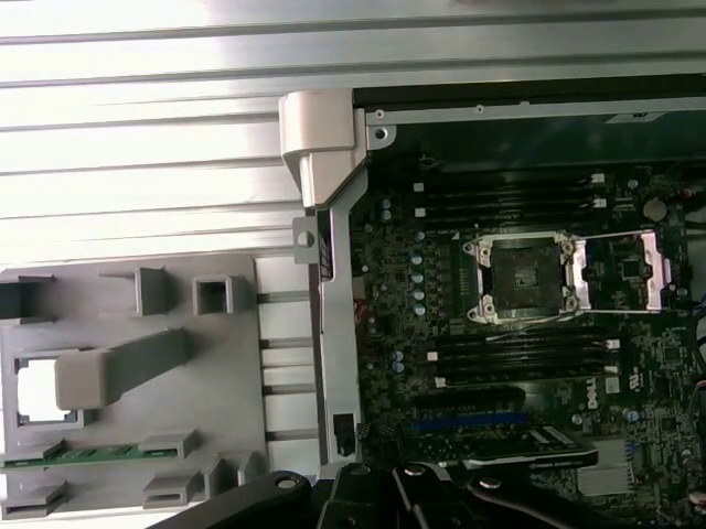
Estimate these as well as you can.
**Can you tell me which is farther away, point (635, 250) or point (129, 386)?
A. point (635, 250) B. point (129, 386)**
A

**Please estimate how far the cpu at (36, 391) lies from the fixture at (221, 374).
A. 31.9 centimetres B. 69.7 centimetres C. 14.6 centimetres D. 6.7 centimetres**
C

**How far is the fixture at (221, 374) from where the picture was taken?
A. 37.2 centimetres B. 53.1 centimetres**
A

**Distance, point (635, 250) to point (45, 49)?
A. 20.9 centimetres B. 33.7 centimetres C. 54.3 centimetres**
C

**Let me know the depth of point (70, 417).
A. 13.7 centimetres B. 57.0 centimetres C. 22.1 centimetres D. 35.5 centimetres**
D

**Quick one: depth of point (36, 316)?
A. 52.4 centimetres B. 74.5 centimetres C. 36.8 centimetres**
C

